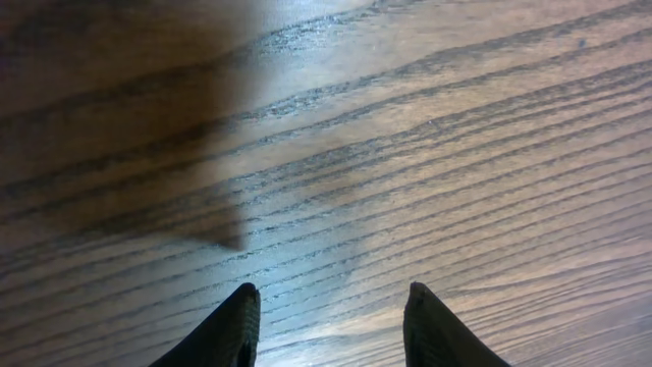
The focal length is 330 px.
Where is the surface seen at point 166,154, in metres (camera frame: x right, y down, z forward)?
(-0.044, -0.008, 0.090)

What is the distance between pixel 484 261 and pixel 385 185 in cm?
6.9

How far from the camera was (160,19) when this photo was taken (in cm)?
7.8

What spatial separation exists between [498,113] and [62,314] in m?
0.157

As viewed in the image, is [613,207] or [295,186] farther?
[613,207]

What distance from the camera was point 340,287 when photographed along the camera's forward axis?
129 millimetres

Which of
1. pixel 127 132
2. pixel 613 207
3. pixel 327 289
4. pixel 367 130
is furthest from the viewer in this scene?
pixel 613 207

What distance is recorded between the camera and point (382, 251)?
0.128 meters

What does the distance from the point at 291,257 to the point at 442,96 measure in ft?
0.245

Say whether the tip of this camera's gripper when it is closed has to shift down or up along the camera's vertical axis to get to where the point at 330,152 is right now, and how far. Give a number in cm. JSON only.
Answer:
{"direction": "up", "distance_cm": 4.4}

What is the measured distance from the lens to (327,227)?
0.380 feet

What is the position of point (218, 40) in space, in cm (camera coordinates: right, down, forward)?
(-2.7, -3.7, 8.4)

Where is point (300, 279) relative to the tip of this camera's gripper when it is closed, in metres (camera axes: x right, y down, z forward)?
(-0.009, 0.001, 0.026)

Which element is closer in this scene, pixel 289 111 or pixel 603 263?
pixel 289 111

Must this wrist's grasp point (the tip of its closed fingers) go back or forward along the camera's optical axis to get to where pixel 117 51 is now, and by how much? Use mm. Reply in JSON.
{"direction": "back", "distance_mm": 17}

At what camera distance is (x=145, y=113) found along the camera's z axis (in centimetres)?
8.5

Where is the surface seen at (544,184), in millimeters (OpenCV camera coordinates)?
(93, 0, 140)

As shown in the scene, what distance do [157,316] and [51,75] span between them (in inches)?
3.04

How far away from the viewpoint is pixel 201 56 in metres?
0.084

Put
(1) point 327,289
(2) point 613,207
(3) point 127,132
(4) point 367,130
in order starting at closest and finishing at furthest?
(3) point 127,132 → (4) point 367,130 → (1) point 327,289 → (2) point 613,207

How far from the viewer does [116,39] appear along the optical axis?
0.253 feet

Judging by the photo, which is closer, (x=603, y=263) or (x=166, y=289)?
(x=166, y=289)

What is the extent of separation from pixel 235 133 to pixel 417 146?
60 millimetres

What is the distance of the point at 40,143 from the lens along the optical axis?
0.265 ft

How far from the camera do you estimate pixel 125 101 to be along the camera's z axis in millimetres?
83

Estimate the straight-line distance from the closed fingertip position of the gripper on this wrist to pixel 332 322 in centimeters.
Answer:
4.6

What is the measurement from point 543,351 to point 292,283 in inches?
6.89
